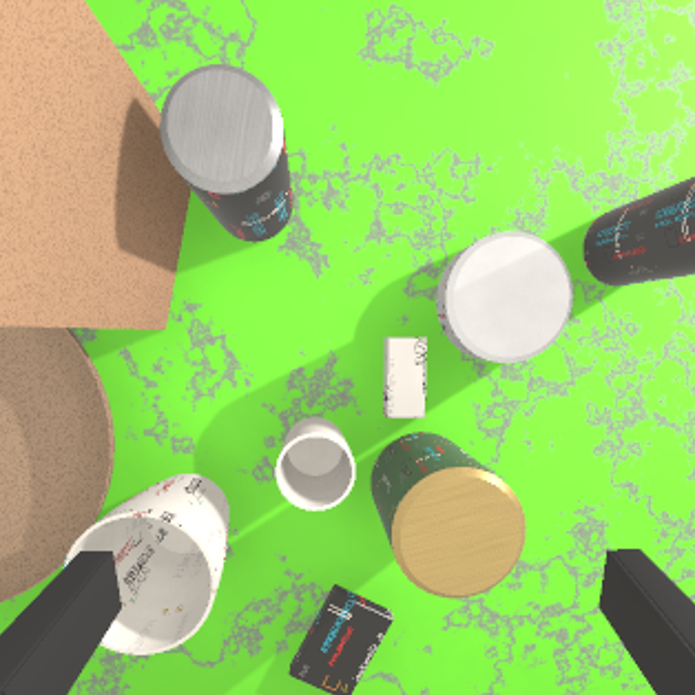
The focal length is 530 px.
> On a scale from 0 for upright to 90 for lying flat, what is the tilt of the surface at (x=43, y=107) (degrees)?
0
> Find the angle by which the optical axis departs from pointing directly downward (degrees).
4
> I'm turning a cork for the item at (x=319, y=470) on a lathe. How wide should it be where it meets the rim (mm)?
43
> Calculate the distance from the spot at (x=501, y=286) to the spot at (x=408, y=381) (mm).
86
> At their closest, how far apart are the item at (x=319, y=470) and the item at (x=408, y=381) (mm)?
32
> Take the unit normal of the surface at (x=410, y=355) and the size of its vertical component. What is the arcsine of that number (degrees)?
90
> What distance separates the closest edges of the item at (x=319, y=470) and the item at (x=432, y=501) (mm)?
21
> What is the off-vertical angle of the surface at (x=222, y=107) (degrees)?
90
